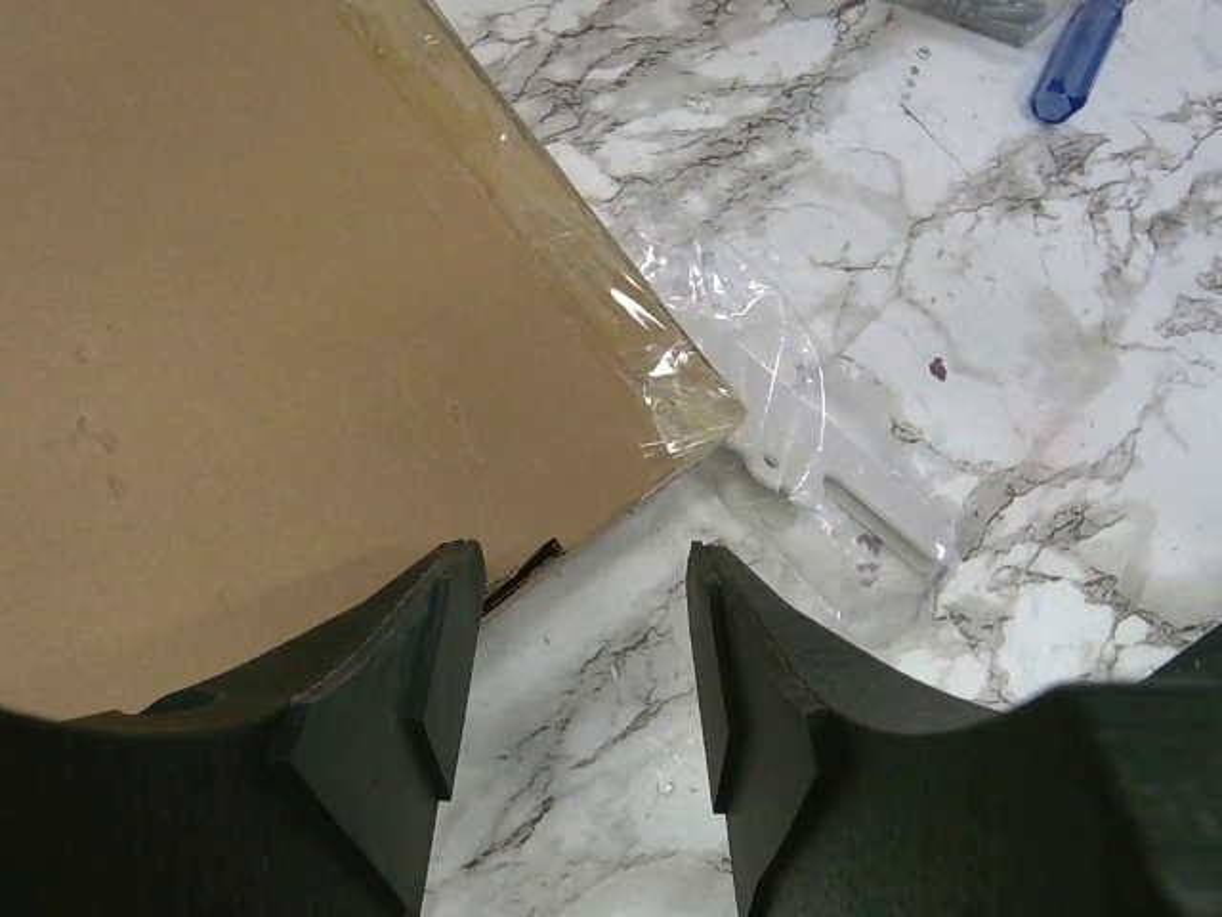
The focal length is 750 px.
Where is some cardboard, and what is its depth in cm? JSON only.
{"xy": [312, 348], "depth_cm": 17.3}
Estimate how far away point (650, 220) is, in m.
0.278
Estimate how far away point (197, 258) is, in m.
0.172
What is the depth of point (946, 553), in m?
0.263
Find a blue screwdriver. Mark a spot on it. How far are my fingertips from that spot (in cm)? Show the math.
Where the fingertips would meet: pixel (583, 563), depth ≈ 14.9 cm
Blue screwdriver: pixel (1062, 90), depth ≈ 32.9 cm
Forward = object depth - fingertip depth = 32.9 - 14.9 = 18.0 cm
Right of the fingertips ≈ 20.5 cm
Down from the fingertips ≈ -18.7 cm
Straight-line distance = √(forward² + right² + down²) = √(18.0² + 20.5² + (-18.7)²) = 33.1 cm
